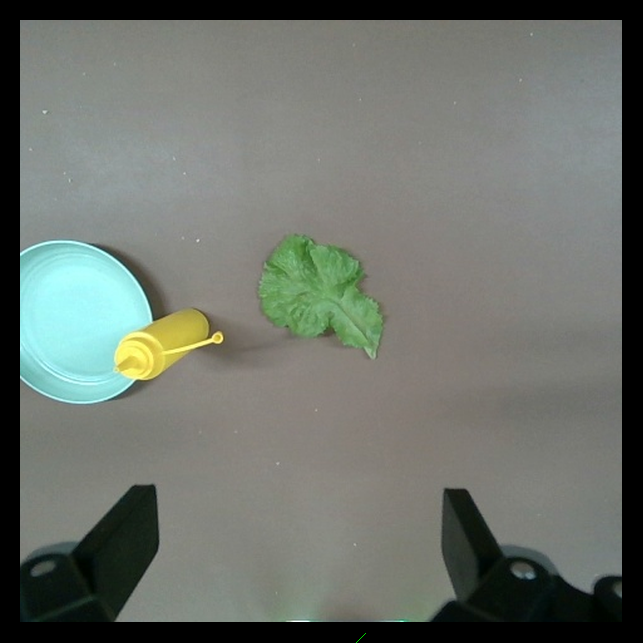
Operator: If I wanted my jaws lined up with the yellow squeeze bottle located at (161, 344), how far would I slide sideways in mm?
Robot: left by 151 mm
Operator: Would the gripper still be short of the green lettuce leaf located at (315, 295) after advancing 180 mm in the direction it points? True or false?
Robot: true
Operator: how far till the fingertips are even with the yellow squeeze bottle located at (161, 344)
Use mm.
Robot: 295 mm
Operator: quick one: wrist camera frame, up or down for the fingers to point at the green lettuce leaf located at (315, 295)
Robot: up
